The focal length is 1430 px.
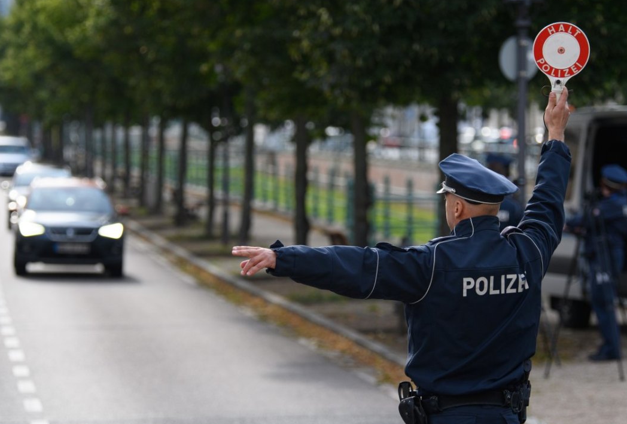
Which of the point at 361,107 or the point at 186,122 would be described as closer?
the point at 361,107

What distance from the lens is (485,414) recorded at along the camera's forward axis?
4890mm

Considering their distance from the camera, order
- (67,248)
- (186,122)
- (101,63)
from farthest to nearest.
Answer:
(101,63), (186,122), (67,248)

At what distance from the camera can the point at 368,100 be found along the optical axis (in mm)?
15170

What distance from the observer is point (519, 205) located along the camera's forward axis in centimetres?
1232

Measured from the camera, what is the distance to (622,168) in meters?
14.7

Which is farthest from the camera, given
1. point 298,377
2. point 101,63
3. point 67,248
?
point 101,63

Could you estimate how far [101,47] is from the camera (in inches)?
1326

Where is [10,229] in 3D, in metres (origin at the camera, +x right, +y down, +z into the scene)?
(-8.00, 0.47, 37.74)

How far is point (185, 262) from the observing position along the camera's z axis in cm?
2801

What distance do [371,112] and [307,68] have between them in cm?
94

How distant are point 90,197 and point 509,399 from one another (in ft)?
68.1

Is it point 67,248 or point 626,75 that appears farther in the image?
point 67,248

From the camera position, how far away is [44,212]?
80.2ft

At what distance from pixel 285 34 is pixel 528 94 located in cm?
772

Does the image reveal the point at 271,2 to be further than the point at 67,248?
No

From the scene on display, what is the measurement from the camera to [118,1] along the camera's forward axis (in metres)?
28.0

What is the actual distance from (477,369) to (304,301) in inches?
582

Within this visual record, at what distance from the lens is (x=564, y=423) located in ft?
33.3

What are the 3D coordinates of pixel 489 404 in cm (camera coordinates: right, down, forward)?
(61, 67, 492)

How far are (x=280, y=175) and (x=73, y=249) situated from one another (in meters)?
28.5

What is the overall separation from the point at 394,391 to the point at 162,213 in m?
31.8

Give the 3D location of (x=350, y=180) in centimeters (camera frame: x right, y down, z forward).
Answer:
(80, -67, 3051)
